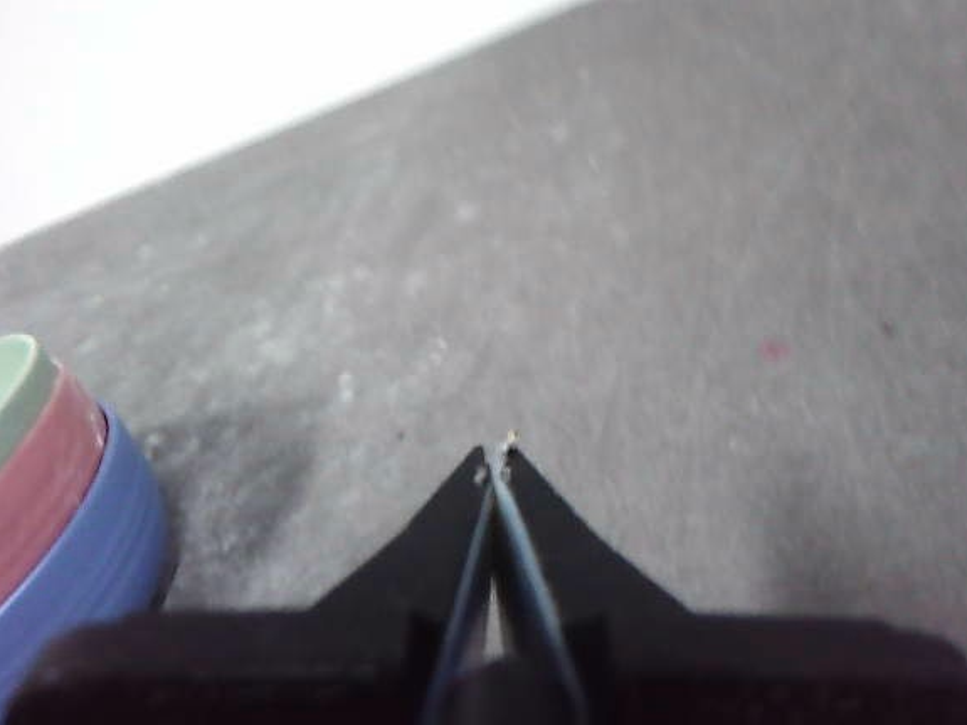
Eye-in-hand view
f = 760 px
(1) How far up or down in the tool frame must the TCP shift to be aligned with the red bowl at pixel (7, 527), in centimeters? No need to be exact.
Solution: It's 8 centimeters down in the gripper's frame.
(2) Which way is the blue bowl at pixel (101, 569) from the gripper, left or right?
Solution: Should be left.
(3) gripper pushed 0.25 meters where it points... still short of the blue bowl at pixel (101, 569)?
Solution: No.
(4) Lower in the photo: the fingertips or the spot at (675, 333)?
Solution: In the photo, the fingertips appear lower than the spot at (675, 333).
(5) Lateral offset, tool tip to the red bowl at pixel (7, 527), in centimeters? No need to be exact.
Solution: Maybe 15 centimeters left.
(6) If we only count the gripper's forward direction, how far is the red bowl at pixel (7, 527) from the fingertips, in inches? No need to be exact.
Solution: Around 3 inches forward.
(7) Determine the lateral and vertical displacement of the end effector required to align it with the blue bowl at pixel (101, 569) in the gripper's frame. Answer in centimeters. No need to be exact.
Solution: Shift 14 centimeters left and 10 centimeters down.
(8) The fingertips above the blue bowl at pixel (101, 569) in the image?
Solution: Yes.
